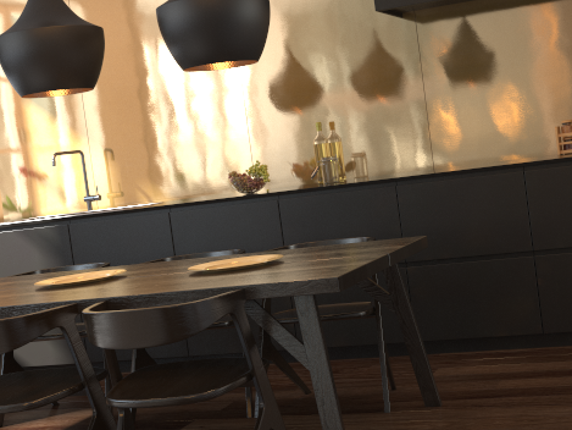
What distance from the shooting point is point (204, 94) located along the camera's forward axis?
20.9ft

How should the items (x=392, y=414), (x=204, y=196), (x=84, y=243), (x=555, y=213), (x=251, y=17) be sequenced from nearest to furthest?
(x=251, y=17), (x=392, y=414), (x=555, y=213), (x=84, y=243), (x=204, y=196)

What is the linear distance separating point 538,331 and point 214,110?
237 centimetres

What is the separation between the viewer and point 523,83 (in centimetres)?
568

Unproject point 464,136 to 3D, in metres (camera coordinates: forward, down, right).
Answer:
(5.83, -0.43, 0.97)

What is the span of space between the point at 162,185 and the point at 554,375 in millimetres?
2888

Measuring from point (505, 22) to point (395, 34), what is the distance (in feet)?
1.99

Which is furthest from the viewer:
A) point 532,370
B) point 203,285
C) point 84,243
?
point 84,243

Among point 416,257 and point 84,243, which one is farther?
point 84,243

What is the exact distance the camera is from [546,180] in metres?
4.99

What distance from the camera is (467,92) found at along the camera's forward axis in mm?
5794

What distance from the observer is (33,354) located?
615 centimetres

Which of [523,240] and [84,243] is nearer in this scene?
[523,240]

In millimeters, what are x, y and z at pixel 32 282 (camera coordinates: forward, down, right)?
(4477, 278, -1042)

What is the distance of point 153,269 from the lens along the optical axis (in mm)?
4349

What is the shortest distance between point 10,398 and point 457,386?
1.91 meters

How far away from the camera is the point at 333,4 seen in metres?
6.03

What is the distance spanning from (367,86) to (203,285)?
2767 millimetres

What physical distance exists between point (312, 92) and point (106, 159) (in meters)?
1.41

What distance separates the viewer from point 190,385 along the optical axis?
334 centimetres

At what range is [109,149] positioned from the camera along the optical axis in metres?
6.65

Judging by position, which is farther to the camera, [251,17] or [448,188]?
[448,188]

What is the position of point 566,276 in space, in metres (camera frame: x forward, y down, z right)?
(5.00, 0.29, 1.31)
